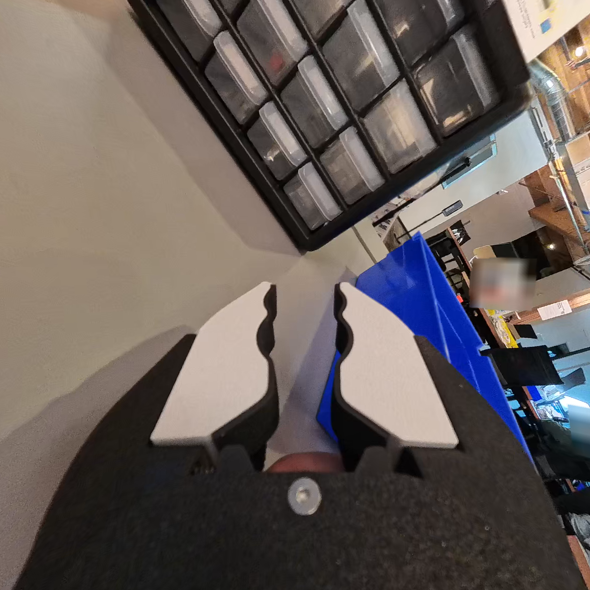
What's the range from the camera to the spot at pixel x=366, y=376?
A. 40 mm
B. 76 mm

B

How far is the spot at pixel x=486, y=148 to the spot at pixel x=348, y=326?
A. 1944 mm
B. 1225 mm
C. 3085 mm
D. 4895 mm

A

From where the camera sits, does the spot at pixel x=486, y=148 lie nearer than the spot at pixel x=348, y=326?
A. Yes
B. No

B

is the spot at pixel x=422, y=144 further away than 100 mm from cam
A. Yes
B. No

A

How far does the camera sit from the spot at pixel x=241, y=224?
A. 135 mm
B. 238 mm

B

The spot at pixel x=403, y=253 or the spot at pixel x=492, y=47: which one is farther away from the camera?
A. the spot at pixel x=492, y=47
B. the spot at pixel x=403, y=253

B

